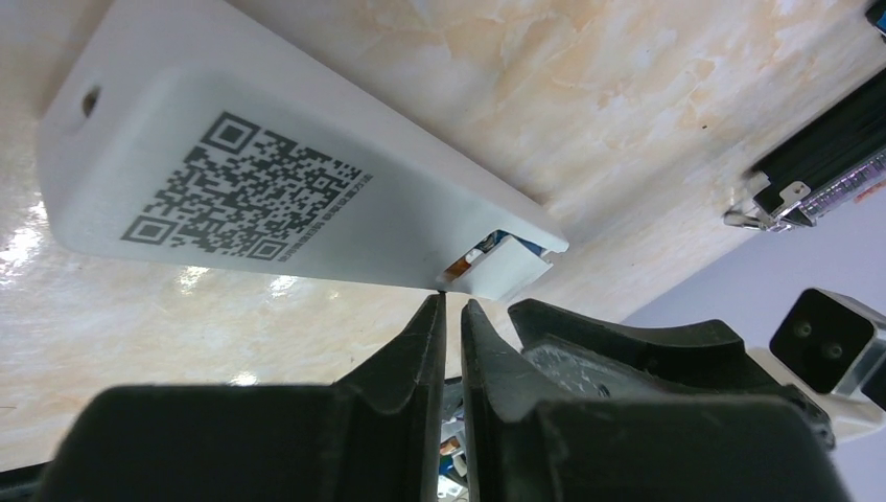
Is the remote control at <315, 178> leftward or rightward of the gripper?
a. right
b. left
b. left

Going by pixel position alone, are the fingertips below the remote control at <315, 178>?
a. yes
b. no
a. yes

